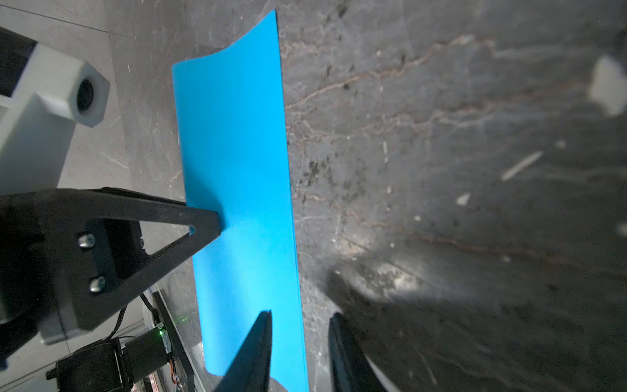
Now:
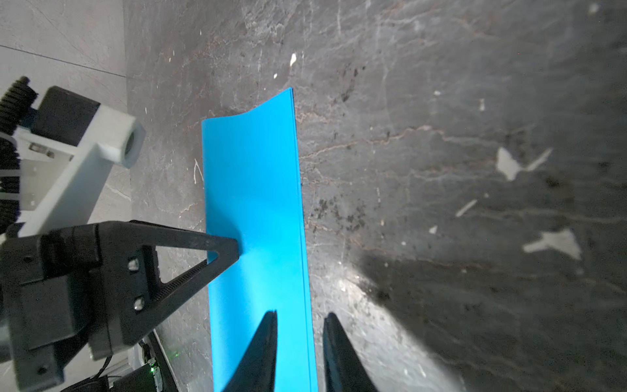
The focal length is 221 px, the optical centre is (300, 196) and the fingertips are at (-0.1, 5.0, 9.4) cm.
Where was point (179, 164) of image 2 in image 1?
[164, 127]
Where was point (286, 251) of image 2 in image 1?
[273, 226]
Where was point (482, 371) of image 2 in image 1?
[518, 390]
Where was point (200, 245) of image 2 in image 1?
[172, 218]
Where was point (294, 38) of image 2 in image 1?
out of view
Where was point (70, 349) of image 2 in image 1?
[21, 334]
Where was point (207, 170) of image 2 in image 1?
[182, 128]
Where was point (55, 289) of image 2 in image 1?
out of view
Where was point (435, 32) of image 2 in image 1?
out of view
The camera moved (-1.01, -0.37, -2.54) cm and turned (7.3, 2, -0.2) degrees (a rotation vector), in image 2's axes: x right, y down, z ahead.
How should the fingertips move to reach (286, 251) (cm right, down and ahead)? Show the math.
Same point in image 1: (273, 226)
Lens distortion: small
Without the rotation = (273, 226) rotated by (-7.3, -2, 0.2) degrees = (264, 255)
Shift in x = 264 - 286 = -22 px
Pixels from centre = 264 - 300 = -36 px
Depth = (focal length × move right - pixels from centre × move ahead) / shift = (221 × (-1.01) - (-36) × (-2.54)) / (-22) = (-223.21 - 91.44) / (-22) = -314.65 / (-22) = 14.3 cm
Right of the camera ≈ -0.9 cm
Down from the camera ≈ 3.4 cm
Offset = (right, down, depth) - fingertips = (-0.9, 3.4, 14.3) - (-0.1, 5.0, 9.4) = (-0.8, -1.6, 4.9) cm
Between the fingers? no
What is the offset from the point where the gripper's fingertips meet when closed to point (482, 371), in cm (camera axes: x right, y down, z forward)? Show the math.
Same point in image 1: (518, 390)
Lens distortion: small
Without the rotation = (518, 390) rotated by (-7.3, -2, 0.2) degrees = (530, 439)
Shift in y = 439 - 371 = 68 px
Pixels from centre = 439 - 196 = 243 px
Depth = (focal length × move down - pixels from centre × move ahead) / shift = (221 × (-0.37) - 243 × (-2.54)) / 68 = (-81.77 - (-617.22)) / 68 = 535.45 / 68 = 7.9 cm
Right of the camera ≈ 6.5 cm
Down from the camera ≈ 5.9 cm
Offset = (right, down, depth) - fingertips = (6.5, 5.9, 7.9) - (-0.1, 5.0, 9.4) = (6.6, 0.9, -1.5) cm
Between the fingers? no
